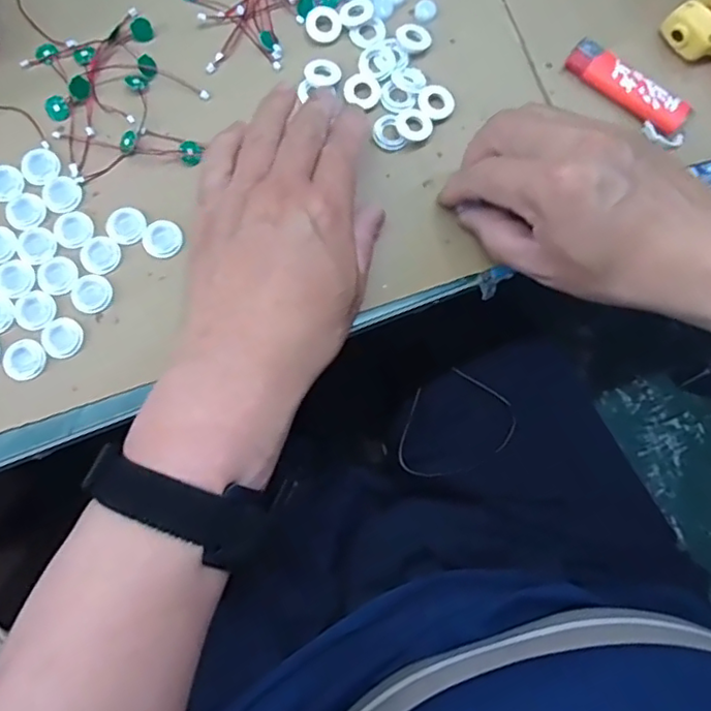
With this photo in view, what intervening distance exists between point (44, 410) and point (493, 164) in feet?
0.92

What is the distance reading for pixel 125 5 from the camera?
0.38 meters

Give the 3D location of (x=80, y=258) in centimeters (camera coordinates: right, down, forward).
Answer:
(-16.3, -5.7, 34.7)

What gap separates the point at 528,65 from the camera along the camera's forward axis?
40.6 cm

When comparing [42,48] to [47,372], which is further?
[42,48]

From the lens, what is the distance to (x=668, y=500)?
3.655 feet

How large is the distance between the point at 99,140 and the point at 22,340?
0.436 ft

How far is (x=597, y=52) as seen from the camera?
398mm

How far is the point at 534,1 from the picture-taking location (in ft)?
1.36

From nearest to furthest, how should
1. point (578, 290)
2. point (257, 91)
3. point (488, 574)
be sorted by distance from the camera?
point (578, 290), point (257, 91), point (488, 574)

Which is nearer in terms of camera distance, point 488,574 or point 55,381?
point 55,381

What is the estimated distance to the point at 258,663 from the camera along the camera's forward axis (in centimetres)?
40.9

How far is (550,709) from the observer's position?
1.122 feet

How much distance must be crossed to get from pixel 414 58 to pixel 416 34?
1.4 cm

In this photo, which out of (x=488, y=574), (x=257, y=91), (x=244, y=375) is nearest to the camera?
(x=244, y=375)

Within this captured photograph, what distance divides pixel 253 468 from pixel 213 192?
5.74 inches

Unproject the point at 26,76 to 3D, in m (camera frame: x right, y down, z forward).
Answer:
(-0.210, -0.178, 0.364)

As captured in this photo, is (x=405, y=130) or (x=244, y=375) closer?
(x=244, y=375)

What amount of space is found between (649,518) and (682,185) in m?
0.32

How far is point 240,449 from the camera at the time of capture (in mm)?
265

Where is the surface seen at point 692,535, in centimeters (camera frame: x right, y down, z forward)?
(55.9, 29.9, 111.5)

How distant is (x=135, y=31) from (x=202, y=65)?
0.05 metres

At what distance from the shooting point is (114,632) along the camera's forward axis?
232 millimetres
